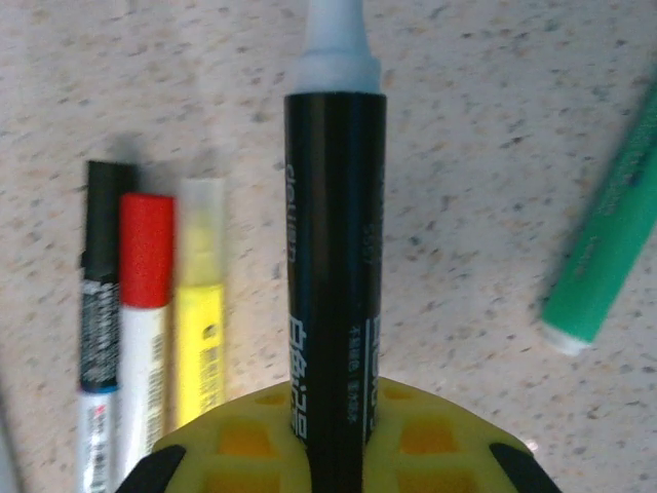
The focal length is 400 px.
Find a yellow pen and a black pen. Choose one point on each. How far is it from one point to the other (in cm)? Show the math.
Yellow pen: at (199, 252), depth ≈ 13.1 cm
Black pen: at (336, 105), depth ≈ 5.4 cm
Offset in the image plane ≈ 4.8 cm
Depth offset = 13.1 - 5.4 = 7.7 cm
Total distance = √(offset in the image plane² + depth offset²) = √(4.8² + 7.7²) = 9.1 cm
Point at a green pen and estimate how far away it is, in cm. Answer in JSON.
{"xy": [612, 240], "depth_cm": 11.3}
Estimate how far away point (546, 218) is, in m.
0.123
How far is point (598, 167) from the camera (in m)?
0.119
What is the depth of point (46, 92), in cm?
14.6
